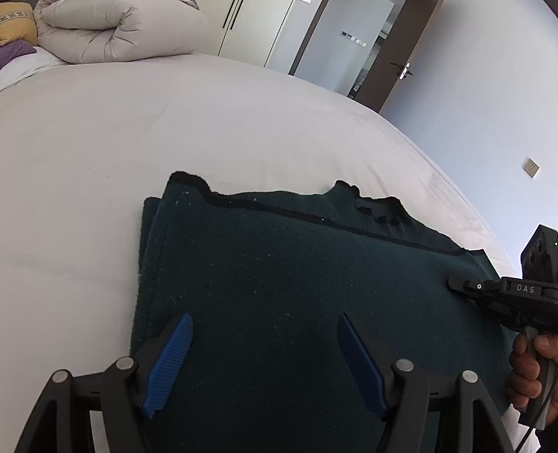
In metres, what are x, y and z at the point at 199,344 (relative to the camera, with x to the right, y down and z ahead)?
(-0.030, 0.044, 0.082)

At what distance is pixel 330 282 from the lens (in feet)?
0.405

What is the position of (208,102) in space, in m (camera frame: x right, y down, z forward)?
(-0.100, -0.187, 0.326)

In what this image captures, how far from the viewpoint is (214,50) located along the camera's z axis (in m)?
1.505

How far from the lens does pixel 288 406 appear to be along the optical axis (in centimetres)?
7.4

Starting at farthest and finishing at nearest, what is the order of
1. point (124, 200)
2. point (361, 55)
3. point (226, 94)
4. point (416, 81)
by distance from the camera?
point (361, 55) > point (416, 81) > point (226, 94) > point (124, 200)

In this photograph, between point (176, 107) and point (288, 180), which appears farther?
point (176, 107)

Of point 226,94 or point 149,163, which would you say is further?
point 226,94

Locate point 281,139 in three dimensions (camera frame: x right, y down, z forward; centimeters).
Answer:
(0.3, -10.7, 29.3)

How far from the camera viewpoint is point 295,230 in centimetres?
14.5

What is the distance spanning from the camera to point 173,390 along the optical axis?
6.8 centimetres

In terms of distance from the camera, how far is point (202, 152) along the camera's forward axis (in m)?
0.212

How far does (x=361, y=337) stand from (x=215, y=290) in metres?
0.062

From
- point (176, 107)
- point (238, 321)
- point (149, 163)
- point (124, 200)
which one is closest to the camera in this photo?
point (238, 321)

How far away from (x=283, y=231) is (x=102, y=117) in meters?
0.251

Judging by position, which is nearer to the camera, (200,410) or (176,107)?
(200,410)

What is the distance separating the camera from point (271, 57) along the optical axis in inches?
66.12

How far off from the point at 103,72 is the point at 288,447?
657mm

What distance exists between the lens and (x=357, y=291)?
0.414ft

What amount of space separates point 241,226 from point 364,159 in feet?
0.968

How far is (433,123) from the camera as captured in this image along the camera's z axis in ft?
4.084

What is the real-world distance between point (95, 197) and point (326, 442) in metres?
0.185

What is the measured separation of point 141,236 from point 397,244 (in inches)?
7.26
